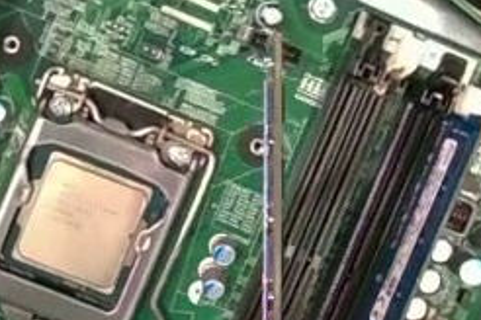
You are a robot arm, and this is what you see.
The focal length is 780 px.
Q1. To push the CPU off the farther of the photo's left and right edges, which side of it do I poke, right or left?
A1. left

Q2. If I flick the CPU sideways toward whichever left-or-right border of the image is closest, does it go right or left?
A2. left

